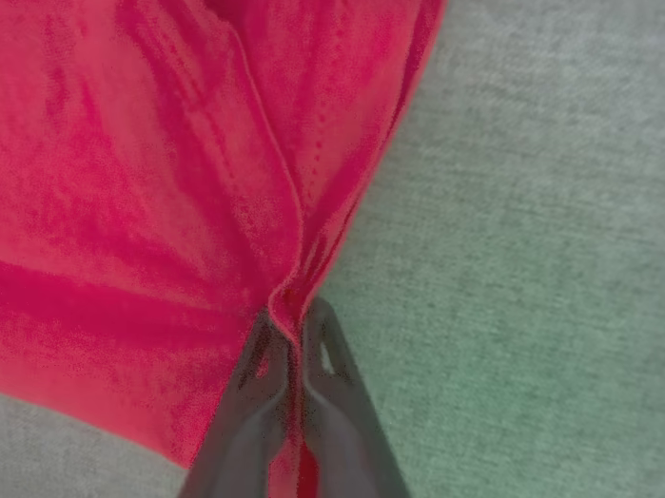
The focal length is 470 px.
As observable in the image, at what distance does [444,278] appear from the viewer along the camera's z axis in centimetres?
10.1

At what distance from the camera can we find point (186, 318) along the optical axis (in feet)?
0.35

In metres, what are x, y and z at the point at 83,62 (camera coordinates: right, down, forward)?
(-0.053, -0.040, 0.092)

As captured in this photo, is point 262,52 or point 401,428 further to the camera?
point 401,428

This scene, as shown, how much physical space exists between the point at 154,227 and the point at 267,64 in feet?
0.14

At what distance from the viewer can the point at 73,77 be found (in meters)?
0.09

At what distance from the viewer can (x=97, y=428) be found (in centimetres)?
12.7

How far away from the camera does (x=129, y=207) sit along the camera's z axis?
10.1 centimetres

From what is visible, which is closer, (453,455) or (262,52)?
(262,52)

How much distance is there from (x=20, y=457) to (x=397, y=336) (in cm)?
12.5

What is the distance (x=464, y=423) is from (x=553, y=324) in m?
0.03

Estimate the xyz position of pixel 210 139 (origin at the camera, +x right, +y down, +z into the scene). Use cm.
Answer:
(-2.5, -2.3, 9.4)

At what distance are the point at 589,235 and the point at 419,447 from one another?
60mm

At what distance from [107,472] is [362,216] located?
10.9cm

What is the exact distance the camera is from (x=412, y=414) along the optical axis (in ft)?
0.36

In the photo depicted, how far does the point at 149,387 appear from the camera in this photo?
0.11 meters

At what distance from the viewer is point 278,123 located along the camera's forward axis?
0.09 metres

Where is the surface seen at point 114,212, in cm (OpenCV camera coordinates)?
(-5.0, -0.8, 10.2)

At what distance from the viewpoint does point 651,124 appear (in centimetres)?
8.9
